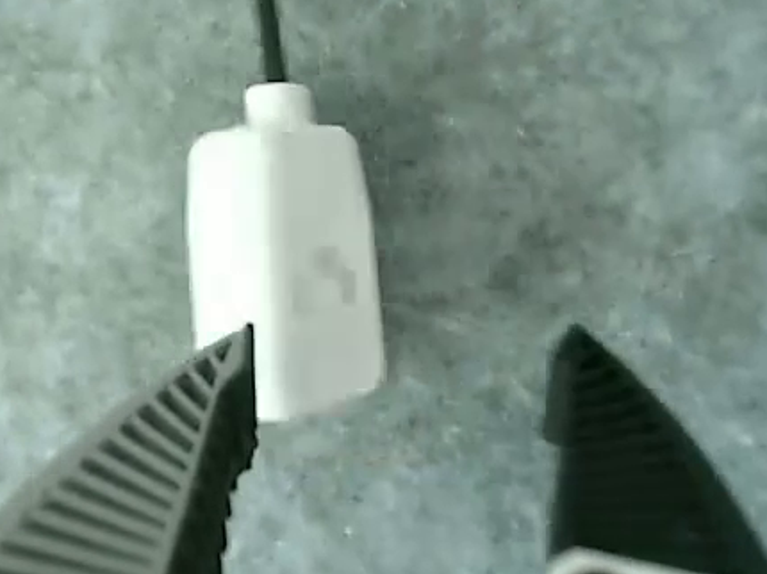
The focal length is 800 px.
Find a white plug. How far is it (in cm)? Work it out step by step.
Location: (280, 227)
Endpoints: (266, 84), (296, 416)
Size in pixels = sqrt((296 - 266)^2 + (416 - 84)^2) = 333 px
Physical size: about 5.8 cm
Distance from the camera = focal length * physical size / size in pixels = 800 * 5.8 / 333 = 13.9 cm
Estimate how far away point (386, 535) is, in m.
0.157
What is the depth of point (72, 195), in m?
0.166
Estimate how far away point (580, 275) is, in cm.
14.8
